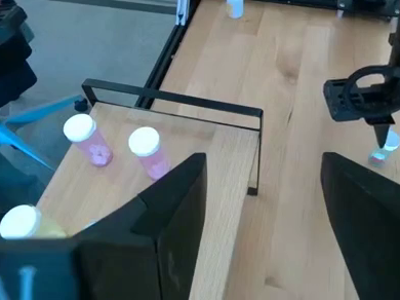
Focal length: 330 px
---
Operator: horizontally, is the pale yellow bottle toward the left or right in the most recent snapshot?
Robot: Left
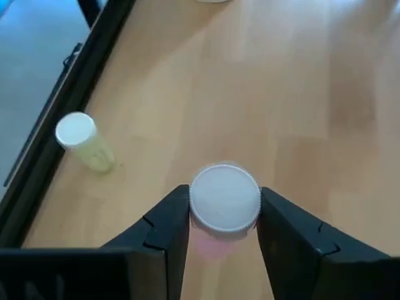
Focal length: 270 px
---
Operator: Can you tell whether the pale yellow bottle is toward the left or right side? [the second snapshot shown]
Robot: Left
